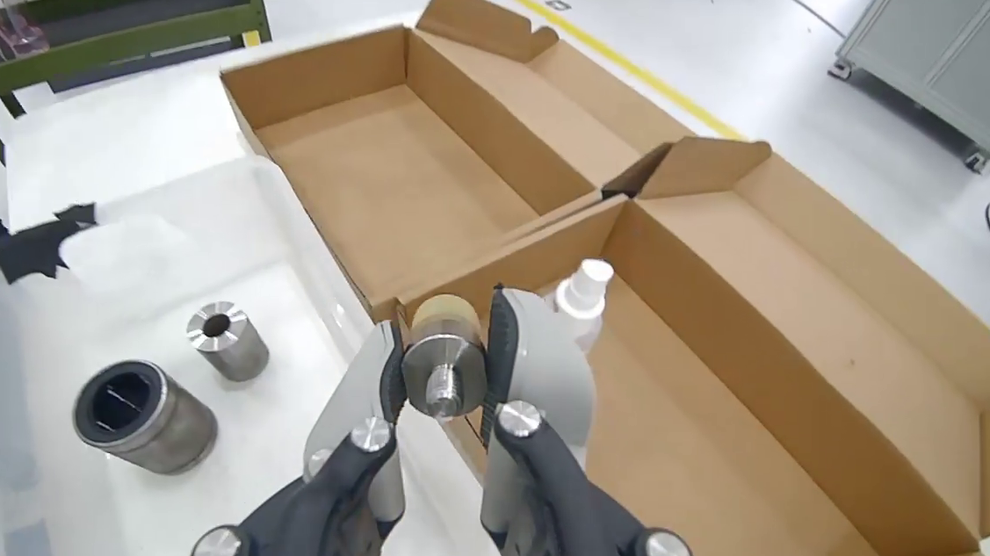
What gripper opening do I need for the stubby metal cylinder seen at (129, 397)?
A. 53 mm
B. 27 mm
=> A
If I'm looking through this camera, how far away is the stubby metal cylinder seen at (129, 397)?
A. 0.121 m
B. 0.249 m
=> B
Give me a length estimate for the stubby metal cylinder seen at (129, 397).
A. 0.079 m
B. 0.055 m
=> A
